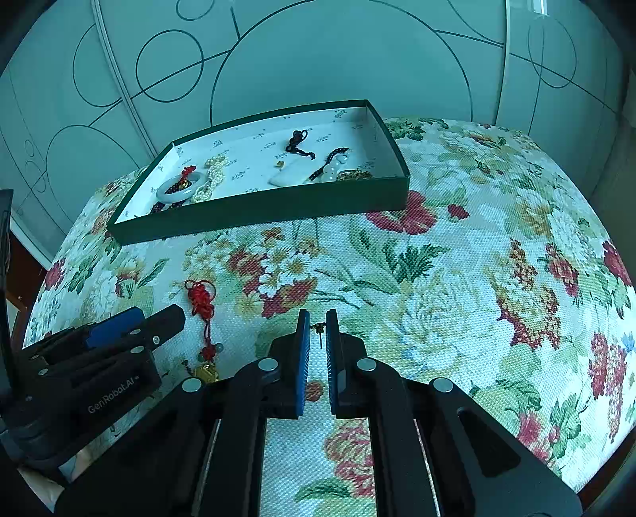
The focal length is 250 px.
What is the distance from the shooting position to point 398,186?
7.05 inches

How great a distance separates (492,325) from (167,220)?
0.284 metres

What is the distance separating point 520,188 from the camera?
20.2 cm

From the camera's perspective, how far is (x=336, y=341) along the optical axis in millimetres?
92

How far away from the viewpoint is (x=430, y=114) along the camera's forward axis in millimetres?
355

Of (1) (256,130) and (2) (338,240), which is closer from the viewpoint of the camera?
(2) (338,240)

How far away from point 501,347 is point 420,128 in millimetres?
307

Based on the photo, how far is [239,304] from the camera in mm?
167

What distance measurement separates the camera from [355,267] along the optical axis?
17.3 cm

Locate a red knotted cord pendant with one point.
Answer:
[202,298]

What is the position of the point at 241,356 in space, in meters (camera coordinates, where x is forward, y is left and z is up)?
(0.142, 0.049, -0.064)

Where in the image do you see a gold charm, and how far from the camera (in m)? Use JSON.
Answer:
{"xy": [207, 372], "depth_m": 0.133}

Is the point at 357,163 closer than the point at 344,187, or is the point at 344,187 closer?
the point at 344,187

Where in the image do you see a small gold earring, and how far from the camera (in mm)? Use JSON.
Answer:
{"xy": [318, 328], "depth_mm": 152}

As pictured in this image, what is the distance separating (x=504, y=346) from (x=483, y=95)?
44.6 centimetres

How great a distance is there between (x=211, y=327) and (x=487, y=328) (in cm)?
18.8

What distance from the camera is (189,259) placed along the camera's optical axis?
0.202m

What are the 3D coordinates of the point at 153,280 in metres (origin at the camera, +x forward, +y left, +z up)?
(0.194, 0.156, -0.023)

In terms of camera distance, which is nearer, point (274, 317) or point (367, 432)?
point (367, 432)

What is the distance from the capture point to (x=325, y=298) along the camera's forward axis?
0.161m
